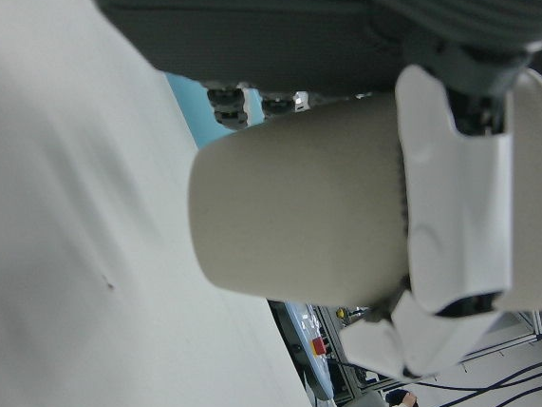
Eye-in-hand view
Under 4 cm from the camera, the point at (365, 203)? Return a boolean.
false
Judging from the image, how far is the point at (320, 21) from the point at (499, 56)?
~2.8 cm
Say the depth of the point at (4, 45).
~21.7 cm
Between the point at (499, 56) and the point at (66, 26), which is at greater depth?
the point at (66, 26)
